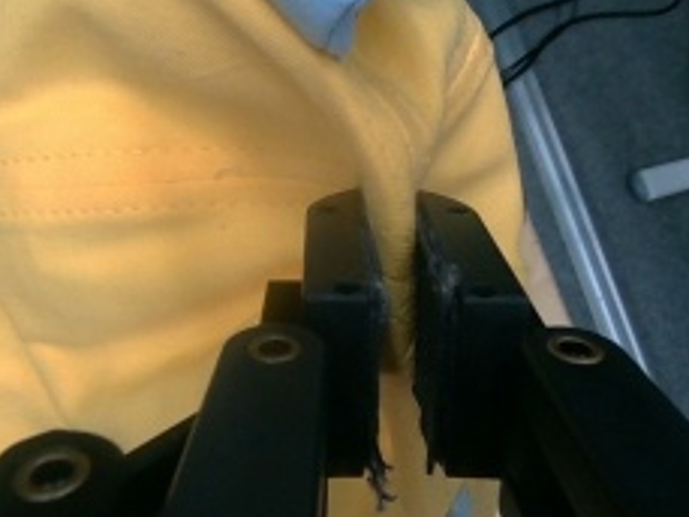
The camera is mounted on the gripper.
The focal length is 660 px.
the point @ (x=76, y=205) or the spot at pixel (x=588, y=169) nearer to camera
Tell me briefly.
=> That would be the point @ (x=76, y=205).
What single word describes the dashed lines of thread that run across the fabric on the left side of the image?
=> Stitching
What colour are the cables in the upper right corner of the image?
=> Black
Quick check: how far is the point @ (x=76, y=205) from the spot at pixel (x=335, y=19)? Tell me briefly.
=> My estimate is 7.0 centimeters.
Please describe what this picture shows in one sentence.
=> A black two-jawed gripper is pinching a fold of yellow fabric, with a grey floor and dark cables visible at the upper right.
